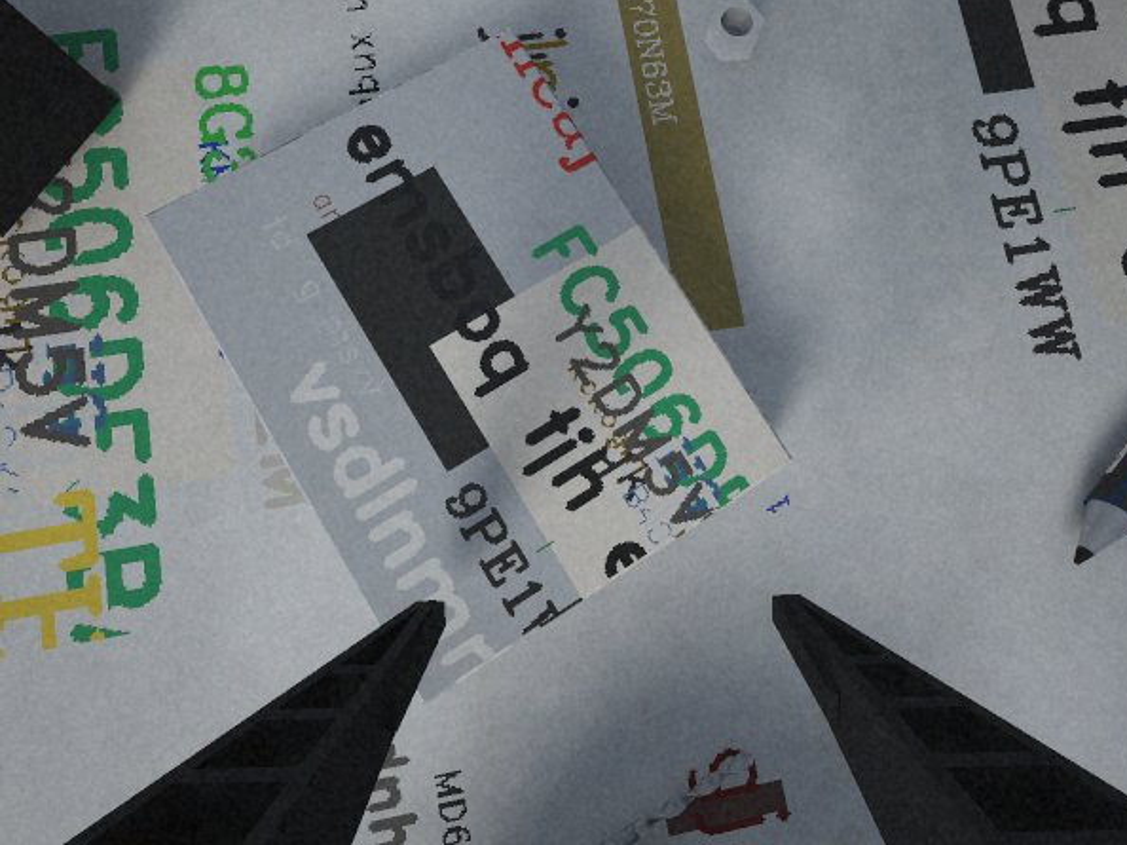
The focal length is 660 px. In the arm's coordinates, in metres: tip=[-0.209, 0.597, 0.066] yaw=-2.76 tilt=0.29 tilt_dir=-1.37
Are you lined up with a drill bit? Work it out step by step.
Drill bit: pixel (680, 802)
Going straight down, the gripper lands at: (600, 585)
Offset right in the image ≈ 0.017 m
Offset up in the image ≈ -0.047 m
Image right, in the arm's axes = (cos(yaw), sin(yaw)) = (cos(-2.76), sin(-2.76)) = (-0.928, -0.372)
Image up, in the arm's axes = (-sin(yaw), cos(yaw)) = (0.372, -0.928)
Move = offset right × image right + offset up × image up = 0.017 × (-0.928, -0.372) + (-0.047) × (0.372, -0.928) = (-0.033, 0.037) m
Goal = tip + move = (-0.209, 0.597) + (-0.033, 0.037) = (-0.242, 0.634) m
Length of the move = √((-0.033)² + 0.037²) = 0.050 m
Lined up (within 0.02 m)? 0.050 ≥ 0.02, so no
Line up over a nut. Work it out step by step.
Nut: pixel (735, 18)
Going straight down, the gripper lands at: (600, 585)
Offset right in the image ≈ 0.038 m
Offset up in the image ≈ 0.143 m
Image right, in the arm's axes = (cos(yaw), sin(yaw)) = (cos(-2.76), sin(-2.76)) = (-0.928, -0.372)
Image up, in the arm's axes = (-sin(yaw), cos(yaw)) = (0.372, -0.928)
Move = offset right × image right + offset up × image up = 0.038 × (-0.928, -0.372) + 0.143 × (0.372, -0.928) = (0.018, -0.147) m
Goal = tip + move = (-0.209, 0.597) + (0.018, -0.147) = (-0.191, 0.450) m
Length of the move = √(0.018² + (-0.147)²) = 0.148 m
Lined up to begin with (within 0.02 m)? 0.148 ≥ 0.02, so no
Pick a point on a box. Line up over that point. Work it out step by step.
Box: pixel (467, 352)
Going straight down, the gripper lands at: (600, 585)
Offset right in the image ≈ -0.027 m
Offset up in the image ≈ 0.050 m
Image right, in the arm's axes = (cos(yaw), sin(yaw)) = (cos(-2.76), sin(-2.76)) = (-0.928, -0.372)
Image up, in the arm's axes = (-sin(yaw), cos(yaw)) = (0.372, -0.928)
Move = offset right × image right + offset up × image up = -0.027 × (-0.928, -0.372) + 0.050 × (0.372, -0.928) = (0.044, -0.036) m
Goal = tip + move = (-0.209, 0.597) + (0.044, -0.036) = (-0.165, 0.561) m
Length of the move = √(0.044² + (-0.036)²) = 0.057 m
Lined up to begin with (within 0.02 m)? 0.057 ≥ 0.02, so no
